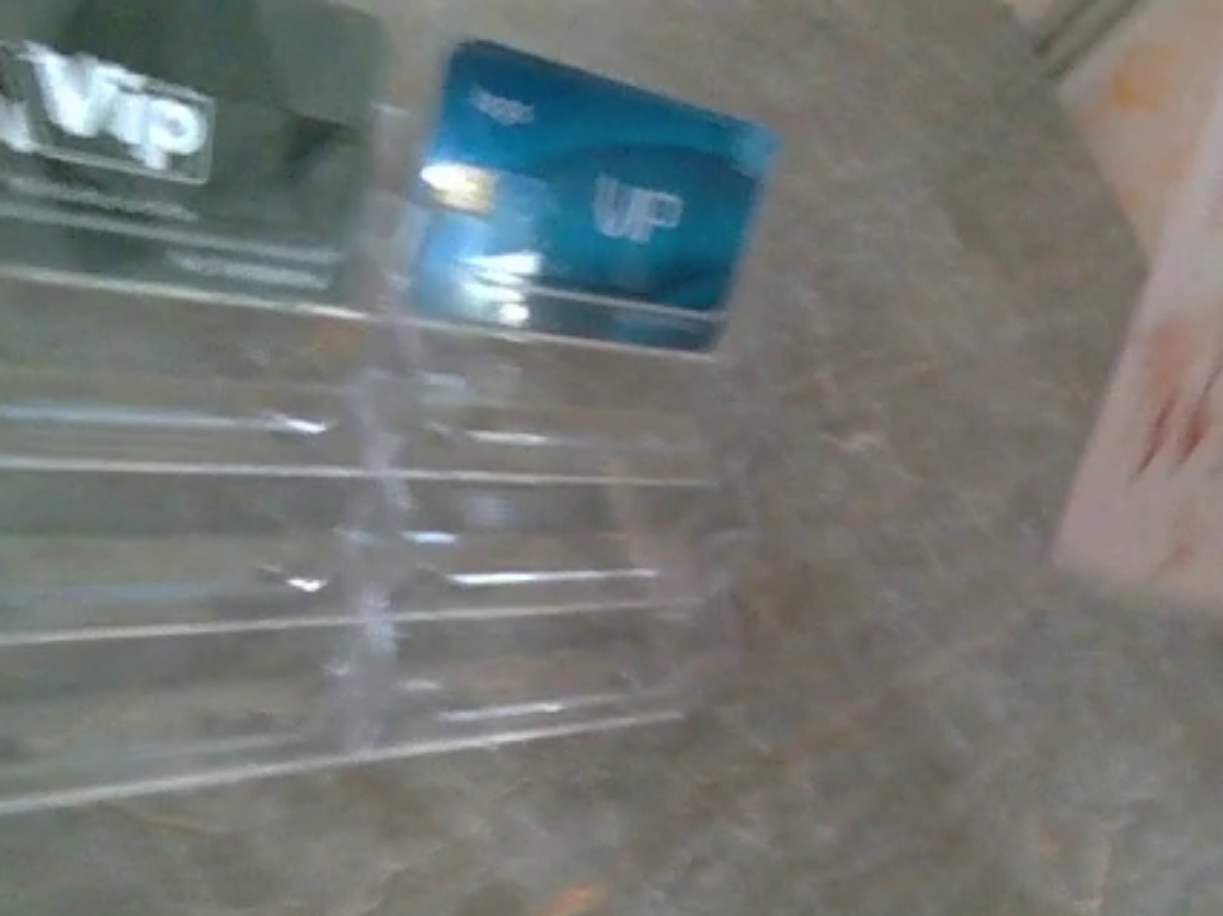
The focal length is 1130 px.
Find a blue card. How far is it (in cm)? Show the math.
Position in the image: (589, 199)
Edges: (546, 332), (618, 84)
Size in pixels = √((618 − 546)² + (332 − 84)²) = 258 px
Actual size ≈ 5.6 cm
Depth = focal length × actual size / size in pixels = 1130 × 5.6 / 258 = 24.5 cm
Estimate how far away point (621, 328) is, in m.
0.273
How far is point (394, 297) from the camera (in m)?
0.238
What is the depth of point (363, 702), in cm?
26.9
